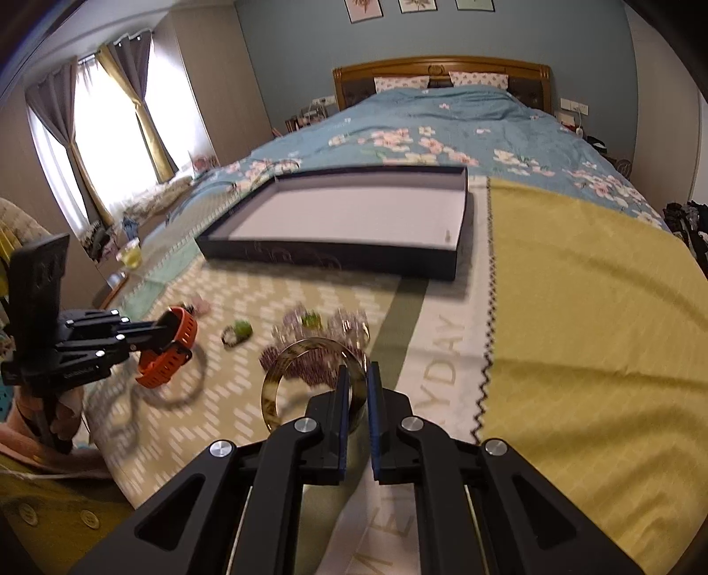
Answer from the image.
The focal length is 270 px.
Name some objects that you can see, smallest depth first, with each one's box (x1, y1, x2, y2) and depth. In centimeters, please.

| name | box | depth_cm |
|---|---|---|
| blue floral bedsheet | [204, 86, 666, 229] | 86.6 |
| white polka dot pillow | [374, 76, 430, 93] | 159.0 |

